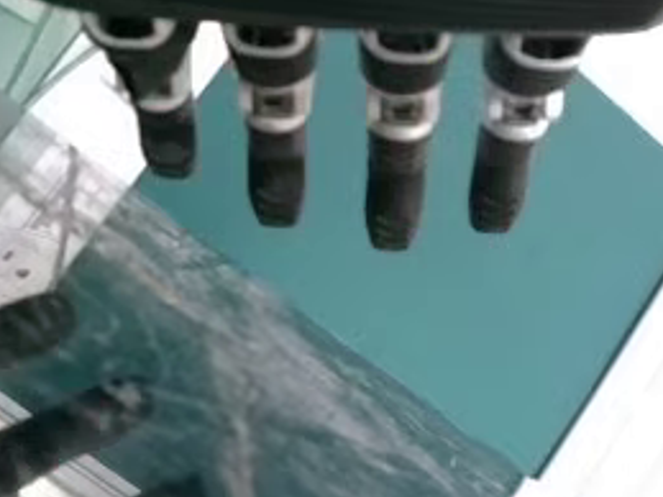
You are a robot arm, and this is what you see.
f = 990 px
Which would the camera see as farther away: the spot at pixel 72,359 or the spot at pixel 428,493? It's the spot at pixel 428,493.
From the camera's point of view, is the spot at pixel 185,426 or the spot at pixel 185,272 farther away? It's the spot at pixel 185,272.
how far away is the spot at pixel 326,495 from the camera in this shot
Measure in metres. Roughly 0.167m from the viewpoint.
